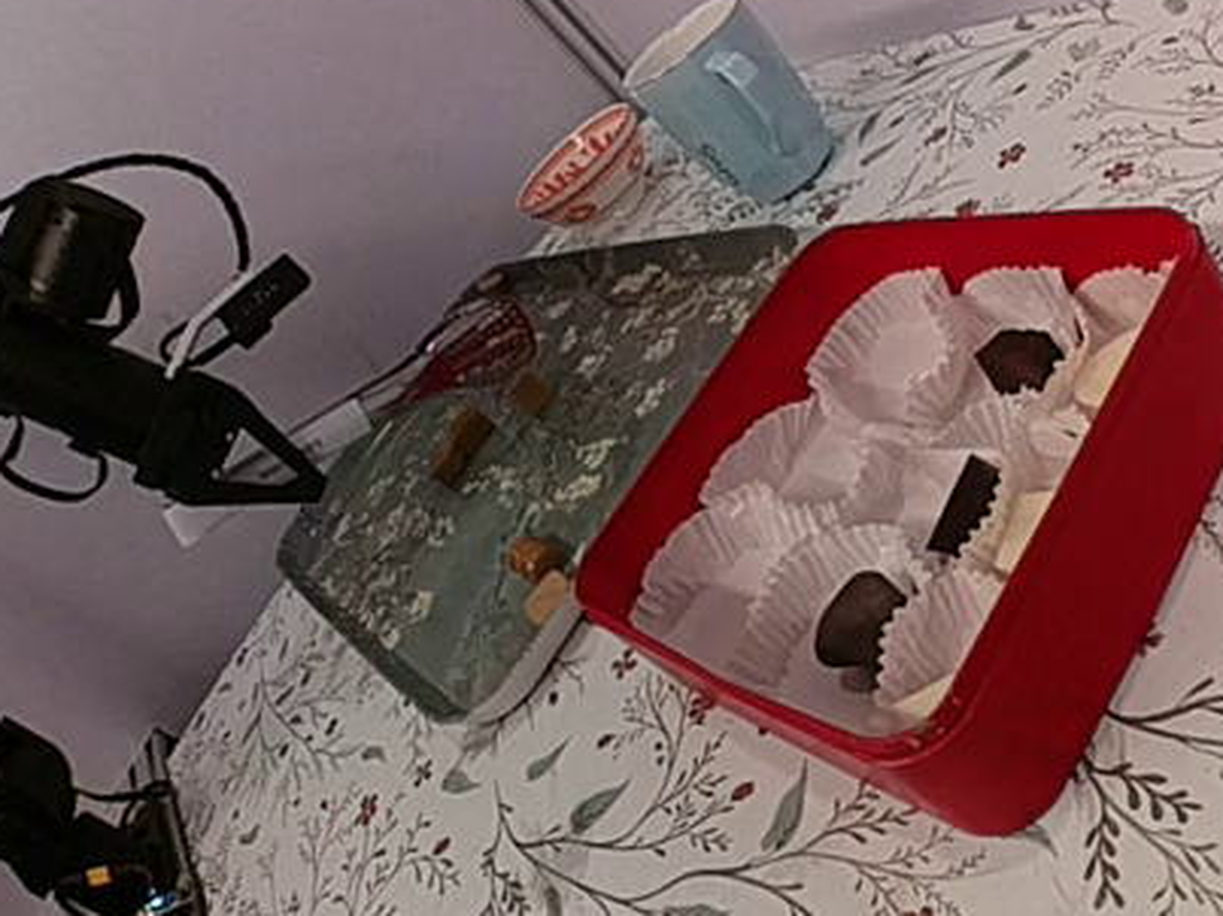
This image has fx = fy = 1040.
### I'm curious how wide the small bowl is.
Best guess: 9.5 cm.

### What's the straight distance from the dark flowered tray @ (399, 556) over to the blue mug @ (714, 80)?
Just about 34.3 cm.

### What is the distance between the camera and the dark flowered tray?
The dark flowered tray sits about 62.0 cm away.

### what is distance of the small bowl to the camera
It's about 71.2 cm away.

